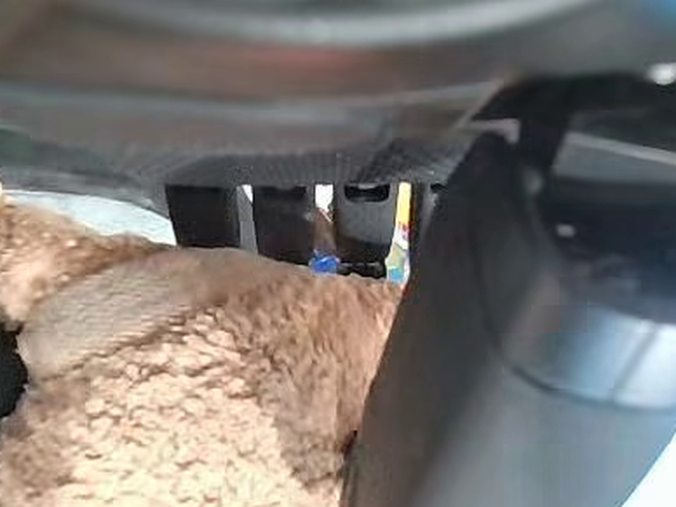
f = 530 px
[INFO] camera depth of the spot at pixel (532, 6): 53 mm
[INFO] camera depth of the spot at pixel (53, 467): 87 mm
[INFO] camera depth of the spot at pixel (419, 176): 87 mm
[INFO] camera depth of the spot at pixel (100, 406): 87 mm
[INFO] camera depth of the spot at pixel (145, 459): 84 mm
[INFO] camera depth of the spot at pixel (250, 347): 89 mm
